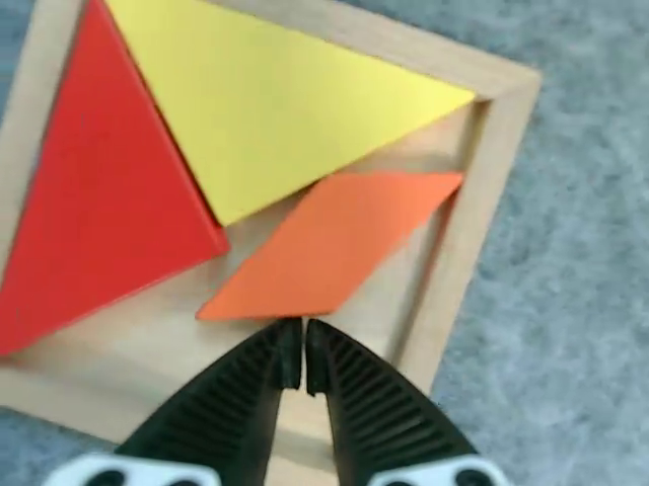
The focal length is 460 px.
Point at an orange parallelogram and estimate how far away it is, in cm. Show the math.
Location: (335, 243)
Endpoints: (292, 211), (365, 280)
Size in pixels = √((365 - 292)² + (280 - 211)²) = 100 px
True size ≈ 2.4 cm
Distance = focal length × true size / size in pixels = 460 × 2.4 / 100 = 11.0 cm
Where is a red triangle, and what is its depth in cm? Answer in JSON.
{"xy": [101, 204], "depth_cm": 10.9}
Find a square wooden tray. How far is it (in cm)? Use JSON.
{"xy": [504, 153], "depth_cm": 11.1}
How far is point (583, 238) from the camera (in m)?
0.12
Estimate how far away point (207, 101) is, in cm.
10.6
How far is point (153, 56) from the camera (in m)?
0.10
